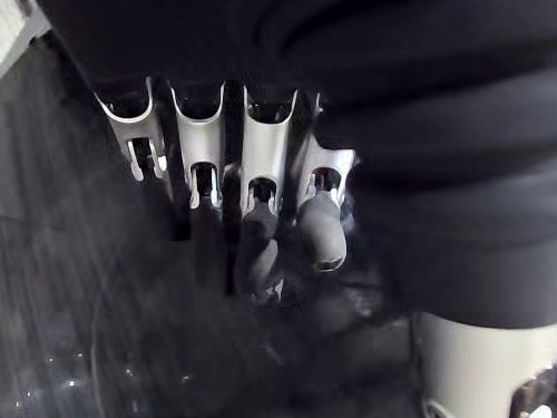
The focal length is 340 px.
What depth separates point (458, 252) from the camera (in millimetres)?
61

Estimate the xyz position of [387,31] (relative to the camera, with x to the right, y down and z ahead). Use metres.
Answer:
(0.015, -0.025, 0.050)

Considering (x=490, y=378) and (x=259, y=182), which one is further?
(x=259, y=182)

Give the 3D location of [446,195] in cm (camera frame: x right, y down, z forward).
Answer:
(2.8, -0.2, 5.8)

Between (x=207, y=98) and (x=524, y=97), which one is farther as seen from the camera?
(x=207, y=98)

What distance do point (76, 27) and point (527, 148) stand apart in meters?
0.081

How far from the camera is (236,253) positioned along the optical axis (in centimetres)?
13.6

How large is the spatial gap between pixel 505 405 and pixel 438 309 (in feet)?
0.079

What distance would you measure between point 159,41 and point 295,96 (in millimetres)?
41

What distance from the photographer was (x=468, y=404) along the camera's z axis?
70 millimetres

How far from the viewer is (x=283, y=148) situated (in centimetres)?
11.2

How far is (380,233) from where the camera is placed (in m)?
0.071

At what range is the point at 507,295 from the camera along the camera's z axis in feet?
0.196

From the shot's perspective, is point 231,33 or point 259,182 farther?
point 259,182

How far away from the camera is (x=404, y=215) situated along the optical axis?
64 millimetres

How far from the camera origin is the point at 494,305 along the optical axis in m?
0.062

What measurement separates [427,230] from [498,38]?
0.101ft

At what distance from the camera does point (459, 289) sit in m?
0.064

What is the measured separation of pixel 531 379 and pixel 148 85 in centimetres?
11.6

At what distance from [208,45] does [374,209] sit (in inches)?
1.76

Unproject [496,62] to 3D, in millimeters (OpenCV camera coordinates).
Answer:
(30, -20, 48)
